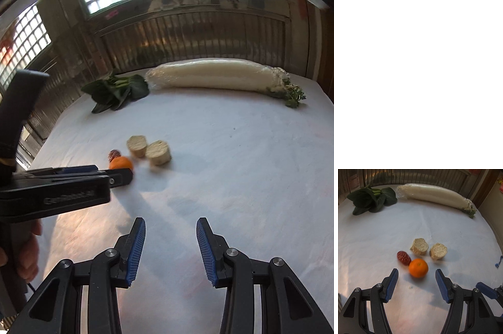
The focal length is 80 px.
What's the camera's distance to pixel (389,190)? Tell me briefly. Around 190 mm.
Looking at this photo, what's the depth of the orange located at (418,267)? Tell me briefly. It's about 118 mm away.
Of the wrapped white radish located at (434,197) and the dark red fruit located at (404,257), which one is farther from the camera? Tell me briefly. the wrapped white radish
